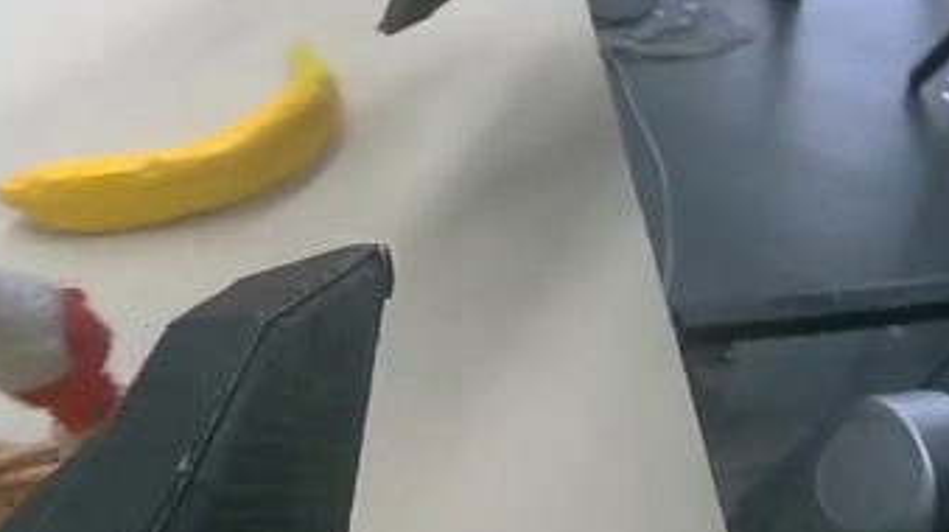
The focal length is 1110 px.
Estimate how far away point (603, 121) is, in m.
0.471
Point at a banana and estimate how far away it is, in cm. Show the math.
Location: (264, 149)
Edge pixels: (45, 225), (336, 94)
Apparent span = √((336 - 45)² + (225 - 94)²) = 319 px
Actual span ≈ 11.8 cm
Distance from the camera = focal length · actual span / apparent span = 1110 · 11.8 / 319 = 41.1 cm
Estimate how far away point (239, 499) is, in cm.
6.7
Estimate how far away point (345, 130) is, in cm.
46.1
